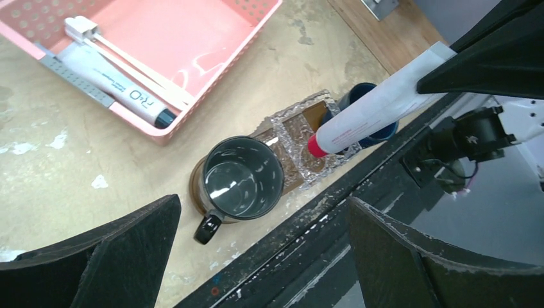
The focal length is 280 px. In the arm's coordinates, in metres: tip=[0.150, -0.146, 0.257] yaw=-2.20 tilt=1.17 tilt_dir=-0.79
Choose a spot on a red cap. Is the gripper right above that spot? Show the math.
Red cap: at (314, 150)
Going straight down, the gripper lands at: (217, 219)
Offset right in the picture ≈ 0.091 m
Offset up in the picture ≈ 0.072 m
Picture right, in the arm's axes = (cos(yaw), sin(yaw)) = (cos(-2.20), sin(-2.20)) = (-0.589, -0.808)
Picture up, in the arm's axes = (-sin(yaw), cos(yaw)) = (0.808, -0.589)
Move = offset right × picture right + offset up × picture up = 0.091 × (-0.589, -0.808) + 0.072 × (0.808, -0.589) = (0.005, -0.116) m
New position = tip + move = (0.150, -0.146) + (0.005, -0.116) = (0.155, -0.262) m
Length of the move = √(0.005² + (-0.116)²) = 0.116 m
Lined up (within 0.02 m)? 0.116 ≥ 0.02, so no
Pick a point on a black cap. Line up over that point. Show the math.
Black cap: at (165, 118)
Going straight down, the gripper lands at: (217, 219)
Offset right in the picture ≈ -0.064 m
Offset up in the picture ≈ 0.133 m
Picture right, in the arm's axes = (cos(yaw), sin(yaw)) = (cos(-2.20), sin(-2.20)) = (-0.589, -0.808)
Picture up, in the arm's axes = (-sin(yaw), cos(yaw)) = (0.808, -0.589)
Move = offset right × picture right + offset up × picture up = -0.064 × (-0.589, -0.808) + 0.133 × (0.808, -0.589) = (0.145, -0.027) m
New position = tip + move = (0.150, -0.146) + (0.145, -0.027) = (0.295, -0.173) m
Length of the move = √(0.145² + (-0.027)²) = 0.147 m
Lined up before the move (within 0.02 m)? 0.147 ≥ 0.02, so no
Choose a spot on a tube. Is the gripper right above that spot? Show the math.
Tube: at (393, 99)
Going straight down, the gripper lands at: (217, 219)
Offset right in the picture ≈ 0.101 m
Offset up in the picture ≈ 0.080 m
Picture right, in the arm's axes = (cos(yaw), sin(yaw)) = (cos(-2.20), sin(-2.20)) = (-0.589, -0.808)
Picture up, in the arm's axes = (-sin(yaw), cos(yaw)) = (0.808, -0.589)
Move = offset right × picture right + offset up × picture up = 0.101 × (-0.589, -0.808) + 0.080 × (0.808, -0.589) = (0.005, -0.129) m
New position = tip + move = (0.150, -0.146) + (0.005, -0.129) = (0.155, -0.275) m
Length of the move = √(0.005² + (-0.129)²) = 0.129 m
Lined up (within 0.02 m)? 0.129 ≥ 0.02, so no
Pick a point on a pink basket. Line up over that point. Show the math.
Pink basket: at (187, 36)
Going straight down, the gripper lands at: (217, 219)
Offset right in the picture ≈ -0.050 m
Offset up in the picture ≈ 0.286 m
Picture right, in the arm's axes = (cos(yaw), sin(yaw)) = (cos(-2.20), sin(-2.20)) = (-0.589, -0.808)
Picture up, in the arm's axes = (-sin(yaw), cos(yaw)) = (0.808, -0.589)
Move = offset right × picture right + offset up × picture up = -0.050 × (-0.589, -0.808) + 0.286 × (0.808, -0.589) = (0.261, -0.128) m
New position = tip + move = (0.150, -0.146) + (0.261, -0.128) = (0.411, -0.274) m
Length of the move = √(0.261² + (-0.128)²) = 0.291 m
Lined up before the move (within 0.02 m)? 0.291 ≥ 0.02, so no
